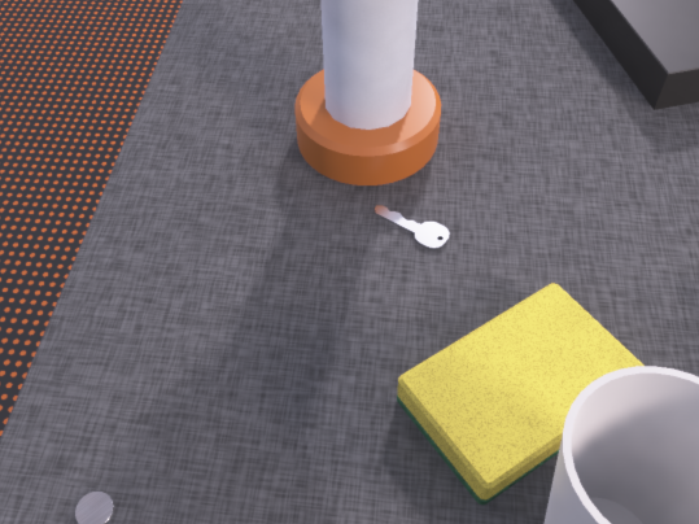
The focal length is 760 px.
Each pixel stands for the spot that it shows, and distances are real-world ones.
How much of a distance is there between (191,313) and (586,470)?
232 mm

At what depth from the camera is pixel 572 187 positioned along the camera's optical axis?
19.96 inches

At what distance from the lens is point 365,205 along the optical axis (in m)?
0.499

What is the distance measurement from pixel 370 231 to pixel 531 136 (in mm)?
142

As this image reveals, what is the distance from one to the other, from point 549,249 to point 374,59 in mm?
158

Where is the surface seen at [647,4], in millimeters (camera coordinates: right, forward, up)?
(222, 575, 192)

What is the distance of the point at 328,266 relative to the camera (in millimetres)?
469

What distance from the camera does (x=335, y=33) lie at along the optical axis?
1.457 ft

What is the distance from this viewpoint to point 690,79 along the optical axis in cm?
53.5

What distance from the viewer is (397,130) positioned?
49.2 cm

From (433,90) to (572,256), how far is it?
145 millimetres

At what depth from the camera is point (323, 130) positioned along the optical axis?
0.493 m

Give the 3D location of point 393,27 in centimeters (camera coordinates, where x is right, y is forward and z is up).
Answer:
(2.5, 43.6, 13.4)

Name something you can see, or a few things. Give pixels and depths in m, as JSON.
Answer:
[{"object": "sponge", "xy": [509, 389], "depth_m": 0.389}, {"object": "cup", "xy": [663, 476], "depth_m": 0.343}, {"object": "key", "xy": [422, 232], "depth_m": 0.481}, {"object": "coin", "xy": [94, 510], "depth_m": 0.374}]

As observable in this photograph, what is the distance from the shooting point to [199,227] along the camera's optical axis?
1.604 ft
